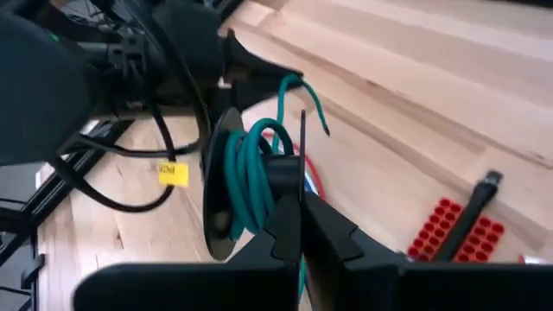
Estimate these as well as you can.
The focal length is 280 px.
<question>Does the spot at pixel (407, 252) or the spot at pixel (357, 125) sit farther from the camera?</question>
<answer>The spot at pixel (357, 125) is further.</answer>
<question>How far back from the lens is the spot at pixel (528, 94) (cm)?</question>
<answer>24.4 cm, roughly.</answer>
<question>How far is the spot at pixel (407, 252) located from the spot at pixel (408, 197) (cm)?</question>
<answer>Around 4.9 cm.</answer>
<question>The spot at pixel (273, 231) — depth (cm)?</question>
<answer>Approximately 7.0 cm.</answer>
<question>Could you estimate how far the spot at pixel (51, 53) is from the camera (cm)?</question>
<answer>Approximately 12.5 cm.</answer>
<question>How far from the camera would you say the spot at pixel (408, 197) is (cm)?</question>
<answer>Maybe 25.6 cm.</answer>
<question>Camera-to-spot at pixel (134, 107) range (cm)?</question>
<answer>Depth: 20.7 cm.</answer>
